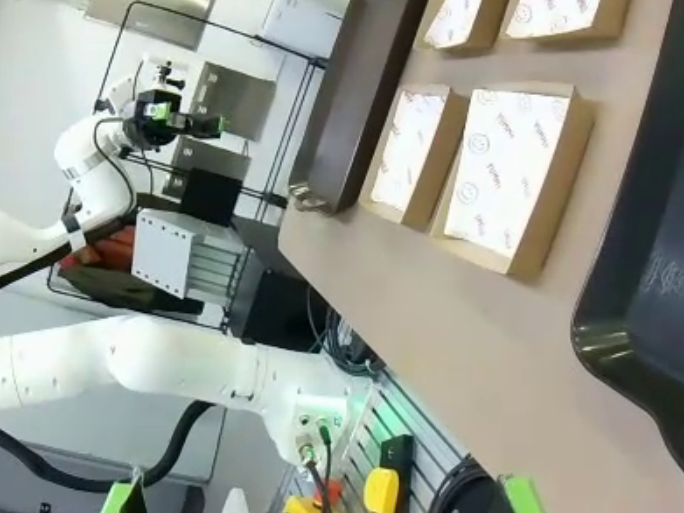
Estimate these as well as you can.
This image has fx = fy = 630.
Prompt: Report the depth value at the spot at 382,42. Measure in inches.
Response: around 35.8 in

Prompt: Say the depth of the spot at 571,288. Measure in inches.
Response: around 16.4 in

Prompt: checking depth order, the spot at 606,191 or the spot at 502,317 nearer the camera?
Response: the spot at 606,191

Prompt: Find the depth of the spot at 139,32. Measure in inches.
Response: around 152.1 in

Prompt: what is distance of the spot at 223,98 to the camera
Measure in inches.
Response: around 161.2 in

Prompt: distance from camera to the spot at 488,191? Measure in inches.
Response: around 20.5 in

